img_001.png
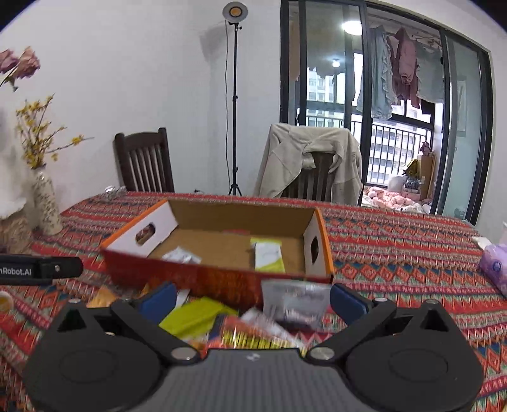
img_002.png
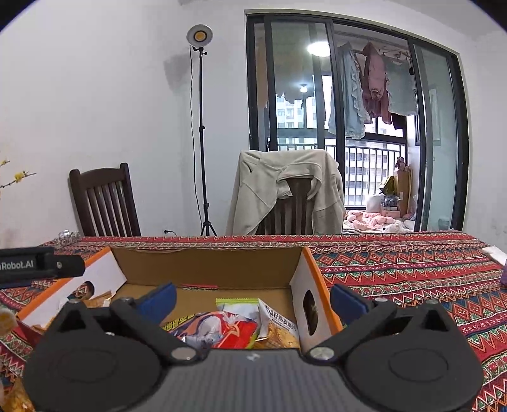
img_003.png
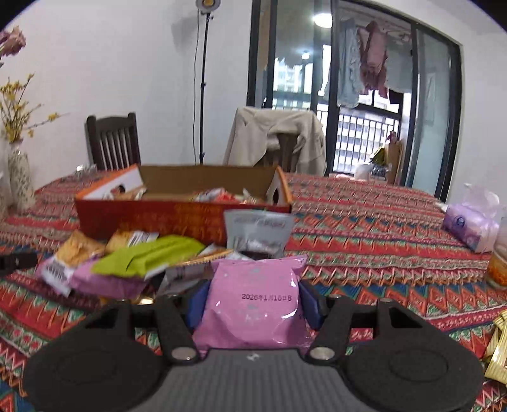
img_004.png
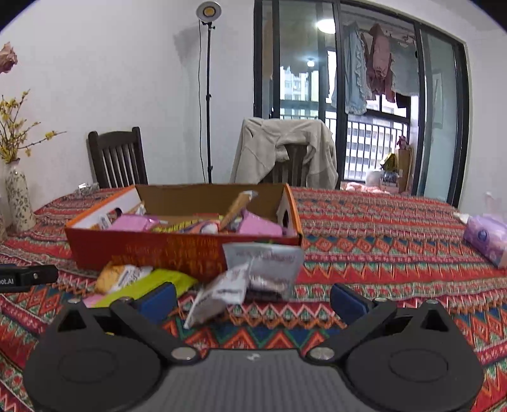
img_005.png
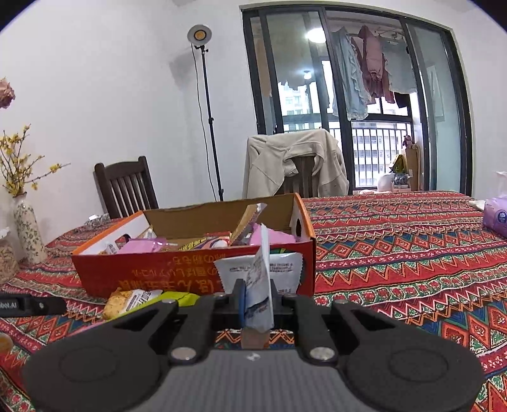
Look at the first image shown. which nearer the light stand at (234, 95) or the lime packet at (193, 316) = lime packet
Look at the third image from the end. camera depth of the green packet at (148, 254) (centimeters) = 20.6
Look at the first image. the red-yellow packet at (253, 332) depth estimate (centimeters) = 19.1
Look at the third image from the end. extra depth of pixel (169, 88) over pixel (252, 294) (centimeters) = 139.4
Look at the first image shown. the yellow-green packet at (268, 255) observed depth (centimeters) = 38.1
